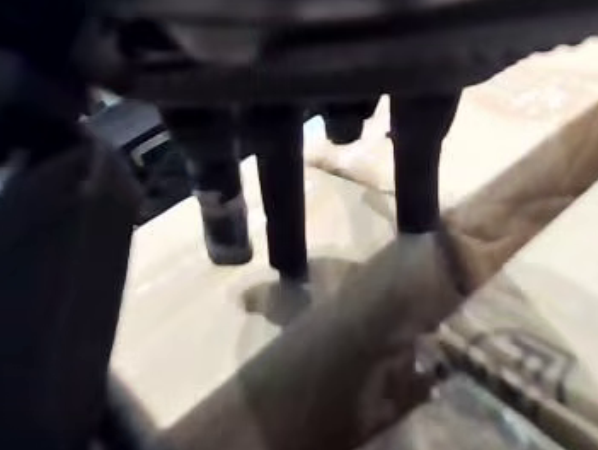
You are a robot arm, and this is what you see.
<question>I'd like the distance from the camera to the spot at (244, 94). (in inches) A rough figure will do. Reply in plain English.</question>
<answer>Looking through the camera, the spot at (244, 94) is about 3 in away.</answer>
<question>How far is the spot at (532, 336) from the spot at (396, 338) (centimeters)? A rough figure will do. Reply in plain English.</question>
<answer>Going straight from the spot at (532, 336) to the spot at (396, 338) covers 4 cm.</answer>
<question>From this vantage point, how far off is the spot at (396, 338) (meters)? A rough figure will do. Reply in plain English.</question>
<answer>Relative to the camera, the spot at (396, 338) sits at a depth of 0.17 m.</answer>
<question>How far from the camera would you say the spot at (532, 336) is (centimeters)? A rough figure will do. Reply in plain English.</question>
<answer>The range from the camera to the spot at (532, 336) is 14 cm.</answer>
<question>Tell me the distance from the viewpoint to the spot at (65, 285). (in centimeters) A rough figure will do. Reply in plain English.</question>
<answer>From where the picture was taken, the spot at (65, 285) is about 6 cm away.</answer>
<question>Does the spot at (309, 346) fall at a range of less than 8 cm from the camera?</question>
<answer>no</answer>
